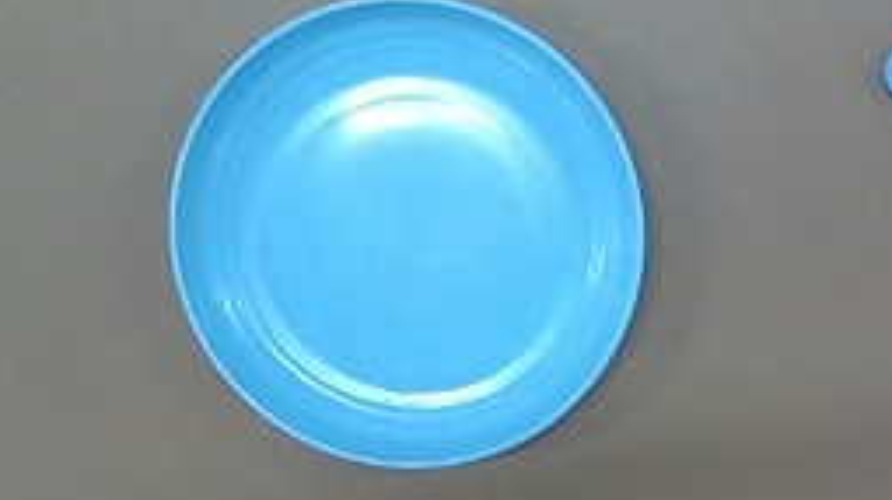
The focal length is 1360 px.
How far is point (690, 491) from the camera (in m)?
0.613
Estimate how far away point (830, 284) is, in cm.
59.6
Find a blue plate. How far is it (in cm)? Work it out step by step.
Location: (407, 236)
Edge pixels: (238, 62), (580, 403)
Apparent span = √((580 - 238)² + (403 - 62)²) = 483 px
True span ≈ 20.0 cm
Distance from the camera = focal length · true span / apparent span = 1360 · 20.0 / 483 = 56.3 cm
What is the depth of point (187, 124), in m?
0.579
